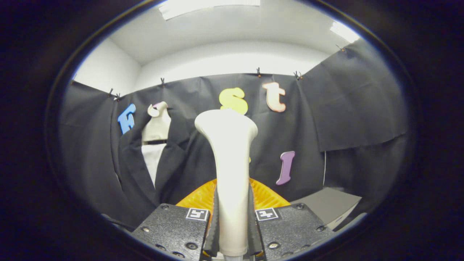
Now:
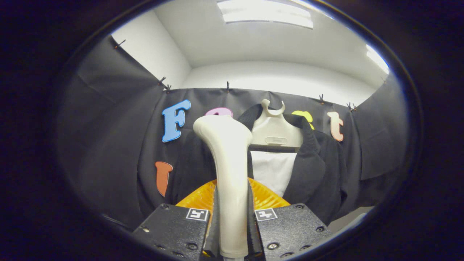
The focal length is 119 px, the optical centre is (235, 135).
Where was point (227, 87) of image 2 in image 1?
[162, 82]
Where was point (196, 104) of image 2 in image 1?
[140, 105]
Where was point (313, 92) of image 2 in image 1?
[249, 67]
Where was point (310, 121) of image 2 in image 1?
[242, 97]
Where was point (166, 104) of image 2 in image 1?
[118, 112]
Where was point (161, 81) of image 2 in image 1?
[110, 93]
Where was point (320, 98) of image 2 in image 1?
[257, 71]
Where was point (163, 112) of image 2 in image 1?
[118, 119]
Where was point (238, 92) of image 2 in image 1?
[171, 85]
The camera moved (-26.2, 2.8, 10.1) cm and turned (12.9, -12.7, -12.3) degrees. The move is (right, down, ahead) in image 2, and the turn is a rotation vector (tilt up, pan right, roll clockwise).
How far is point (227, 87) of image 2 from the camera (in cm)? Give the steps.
Same point in image 1: (162, 82)
Lens distortion: too large to triangulate
Depth by eye ≈ 90.9 cm
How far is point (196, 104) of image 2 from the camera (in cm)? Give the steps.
Same point in image 1: (140, 105)
Lens distortion: too large to triangulate
Depth by eye ≈ 83.7 cm
